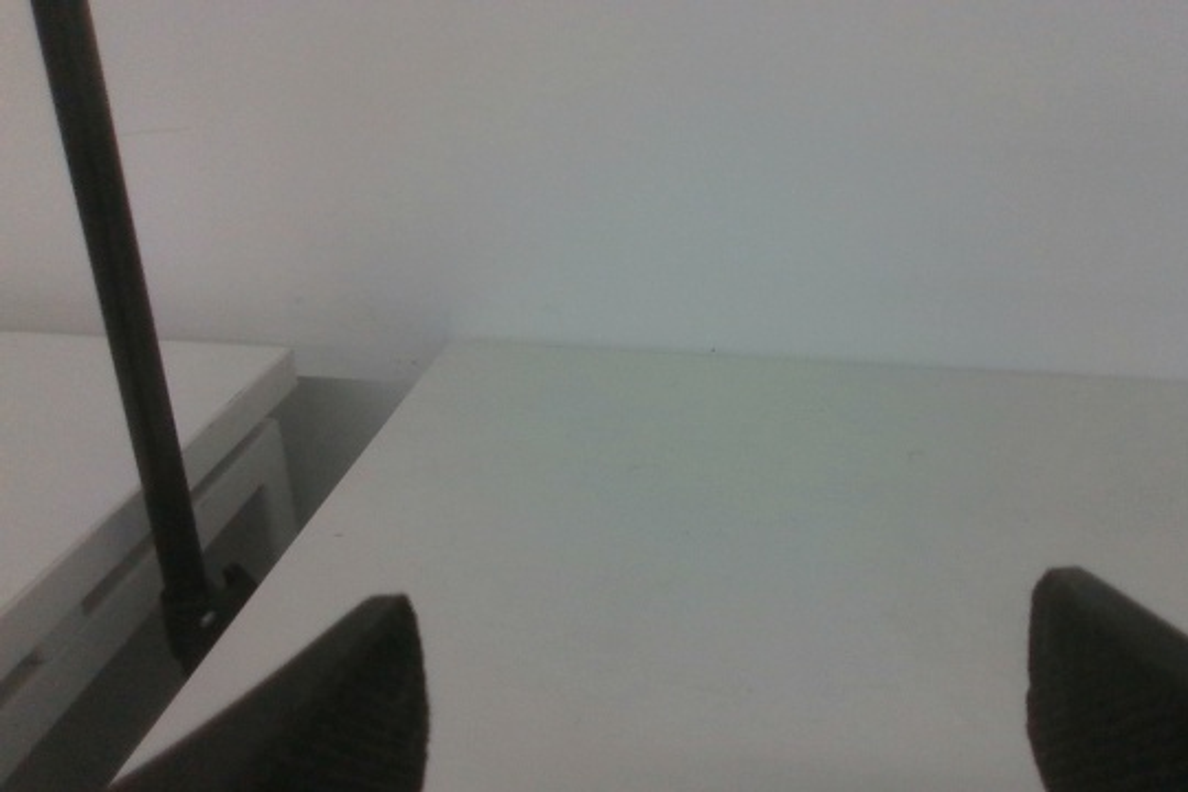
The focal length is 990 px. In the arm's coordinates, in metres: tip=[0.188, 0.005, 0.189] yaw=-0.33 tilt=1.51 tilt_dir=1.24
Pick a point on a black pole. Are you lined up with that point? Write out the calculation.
Black pole: at (122, 331)
Spot straight below the gripper: below the picture
Offset right in the picture ≈ -0.248 m
Offset up in the picture ≈ 0.307 m
Picture right, in the arm's axes = (cos(yaw), sin(yaw)) = (cos(-0.33), sin(-0.33)) = (0.946, -0.324)
Picture up, in the arm's axes = (-sin(yaw), cos(yaw)) = (0.324, 0.946)
Move = offset right · picture right + offset up · picture up = -0.248 · (0.946, -0.324) + 0.307 · (0.324, 0.946) = (-0.135, 0.371) m
Goal = tip + move = (0.188, 0.005) + (-0.135, 0.371) = (0.053, 0.376) m
Distance to move = √((-0.135)² + 0.371²) = 0.395 m
Lined up (within 0.02 m)? 0.395 ≥ 0.02, so no
